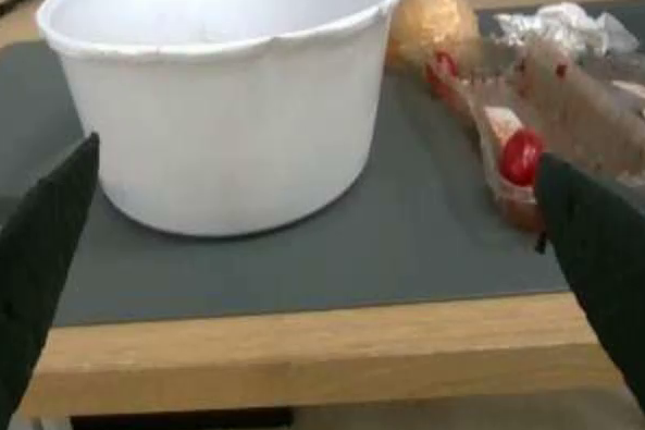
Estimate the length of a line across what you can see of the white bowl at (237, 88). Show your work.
Real size ≈ 17.9 cm
Endpoints: (74, 104), (382, 75)
Size in the image = √((382 − 74)² + (104 − 75)²) = 309 px
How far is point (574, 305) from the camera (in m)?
0.250
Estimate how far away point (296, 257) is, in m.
0.290
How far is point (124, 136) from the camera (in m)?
0.287
